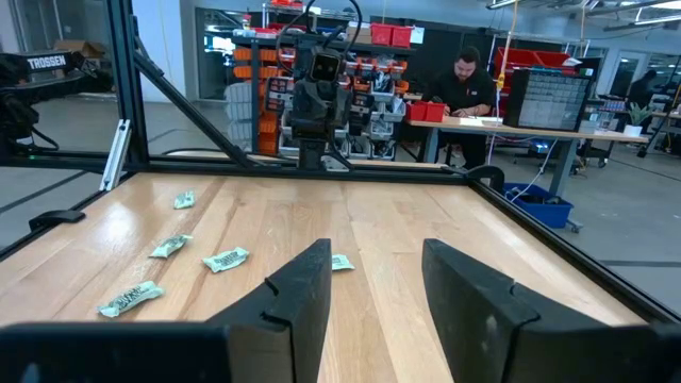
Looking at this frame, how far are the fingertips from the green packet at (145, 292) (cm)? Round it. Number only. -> 34
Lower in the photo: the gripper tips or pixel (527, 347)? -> pixel (527, 347)
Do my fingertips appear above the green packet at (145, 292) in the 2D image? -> yes
